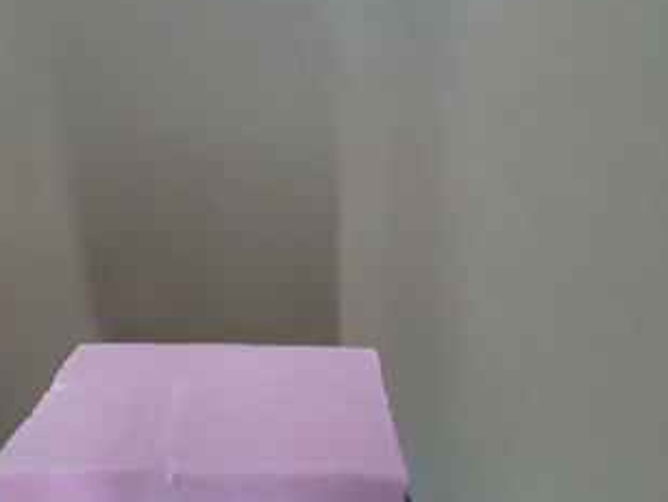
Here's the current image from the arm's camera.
Q1. Need depth of the spot at <196, 55> from the camera. I need it in cm.
A1. ~21.6 cm.

Q2. Need depth of the spot at <196, 320> from the camera. I need it in cm.
A2. ~22.8 cm.

Q3. Need depth of the spot at <640, 146> from the camera. I need it in cm.
A3. ~22.4 cm.

Q4. Need depth of the spot at <364, 385> from the camera. I need it in cm.
A4. ~14.8 cm.

Q5. Need depth of the spot at <66, 431> from the camera. I need it in cm.
A5. ~12.6 cm.

Q6. Need depth of the spot at <412, 196> from the camera. I need it in cm.
A6. ~22.5 cm.

Q7. Estimate how far from the lens the spot at <436, 72> is. I need it in cm.
A7. ~21.9 cm.

Q8. Report the point-to-point distance between the spot at <436, 72> and the spot at <412, 196>. I need it in cm.
A8. ~3.3 cm.

